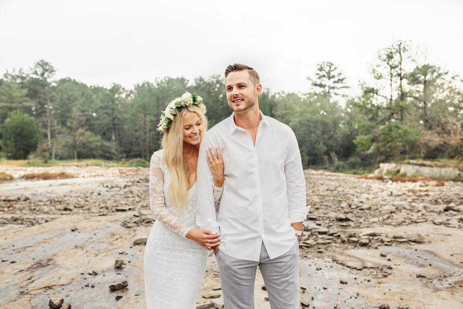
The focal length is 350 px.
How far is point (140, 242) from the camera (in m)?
6.863
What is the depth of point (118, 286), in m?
4.590
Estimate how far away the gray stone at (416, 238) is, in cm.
670.7
